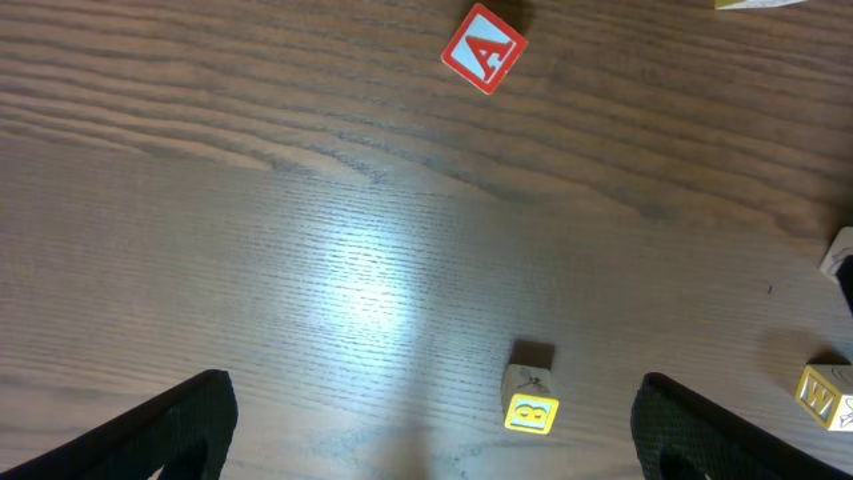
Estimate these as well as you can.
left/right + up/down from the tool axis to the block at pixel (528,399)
6.2cm to the right, 13.6cm down
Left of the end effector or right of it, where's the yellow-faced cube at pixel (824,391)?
right
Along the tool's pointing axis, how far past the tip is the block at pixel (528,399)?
12.9cm
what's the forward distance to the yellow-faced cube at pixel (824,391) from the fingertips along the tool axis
13.3cm
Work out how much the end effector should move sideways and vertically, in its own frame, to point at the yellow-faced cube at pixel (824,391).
25.1cm to the right, 13.4cm down
